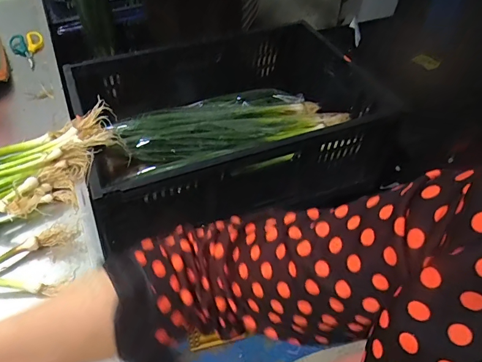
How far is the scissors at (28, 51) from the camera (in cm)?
92.4
